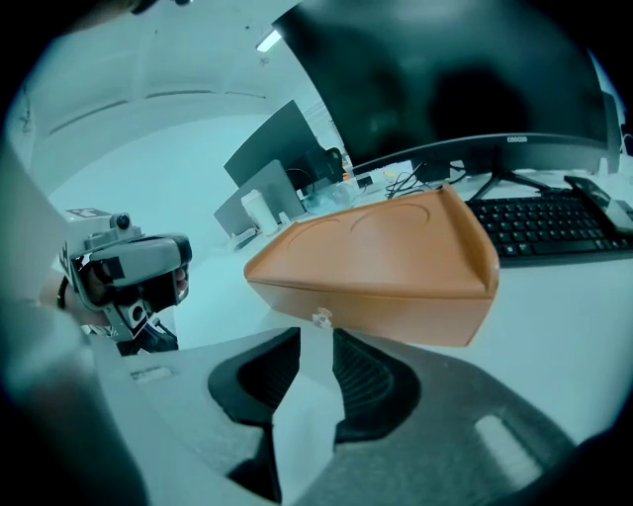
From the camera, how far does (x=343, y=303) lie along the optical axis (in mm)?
115

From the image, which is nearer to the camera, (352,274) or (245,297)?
(352,274)

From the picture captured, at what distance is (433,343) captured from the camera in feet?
0.310

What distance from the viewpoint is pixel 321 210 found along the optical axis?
538 mm

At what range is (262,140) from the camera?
0.608 meters

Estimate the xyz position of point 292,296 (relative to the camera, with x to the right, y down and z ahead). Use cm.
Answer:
(-2.6, 4.5, 15.5)

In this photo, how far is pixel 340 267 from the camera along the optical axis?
12.4cm

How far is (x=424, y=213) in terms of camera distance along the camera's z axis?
0.122 m

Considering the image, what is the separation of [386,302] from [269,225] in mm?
588

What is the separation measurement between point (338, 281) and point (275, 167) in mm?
560

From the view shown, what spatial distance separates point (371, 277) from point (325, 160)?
663 mm

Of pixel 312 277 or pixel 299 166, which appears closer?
pixel 312 277

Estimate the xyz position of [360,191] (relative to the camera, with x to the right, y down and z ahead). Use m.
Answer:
(0.144, -0.207, 0.458)

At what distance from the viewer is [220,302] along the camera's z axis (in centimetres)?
33.8

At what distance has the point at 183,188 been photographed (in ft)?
4.312

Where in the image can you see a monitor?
[445, 79]

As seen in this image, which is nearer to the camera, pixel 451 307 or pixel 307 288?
pixel 451 307

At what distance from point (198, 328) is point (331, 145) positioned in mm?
3848

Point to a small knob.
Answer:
[321, 318]
